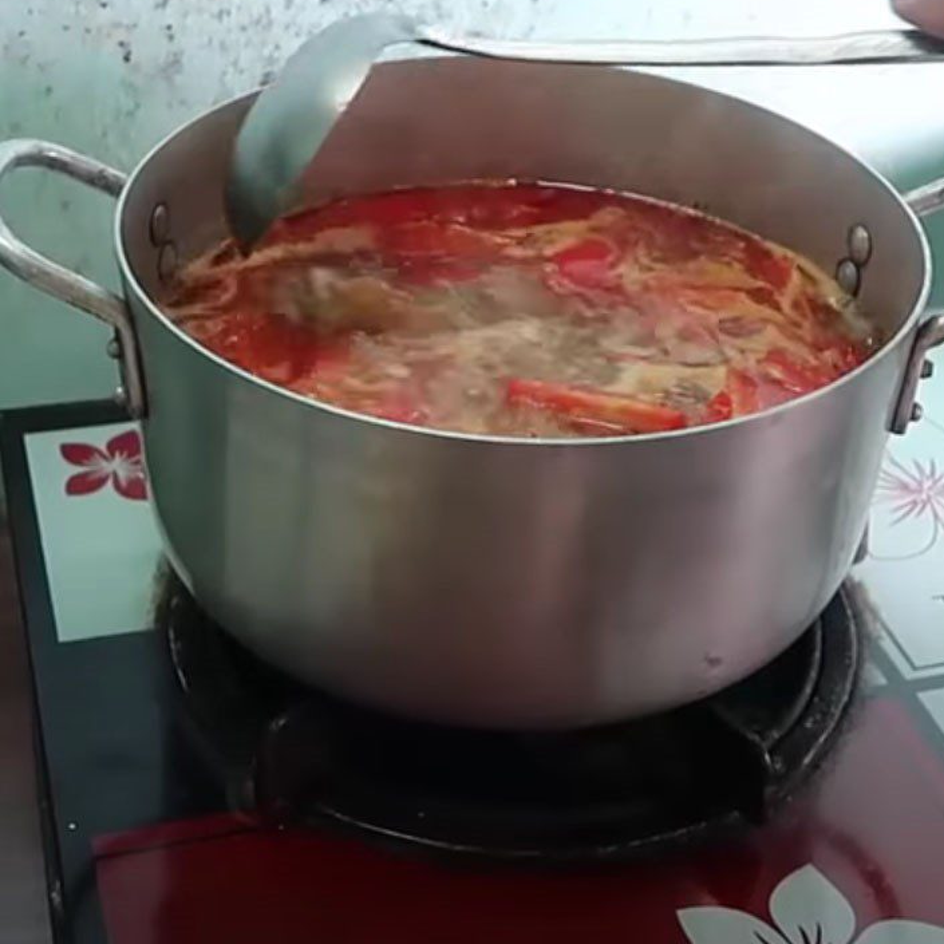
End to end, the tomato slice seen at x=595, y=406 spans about 2.2 inches.
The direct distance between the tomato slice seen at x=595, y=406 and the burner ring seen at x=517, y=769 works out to 4.5 inches.
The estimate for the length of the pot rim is 9.0 inches.
